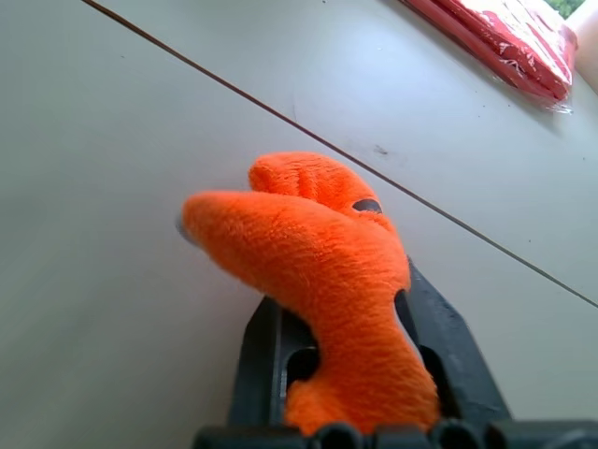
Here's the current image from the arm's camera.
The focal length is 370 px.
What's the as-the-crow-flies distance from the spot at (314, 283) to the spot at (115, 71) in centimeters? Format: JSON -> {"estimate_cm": 11.1}
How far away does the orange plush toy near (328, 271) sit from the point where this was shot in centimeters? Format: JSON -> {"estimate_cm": 6.2}
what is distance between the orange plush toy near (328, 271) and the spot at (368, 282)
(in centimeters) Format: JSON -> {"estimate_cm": 0.7}
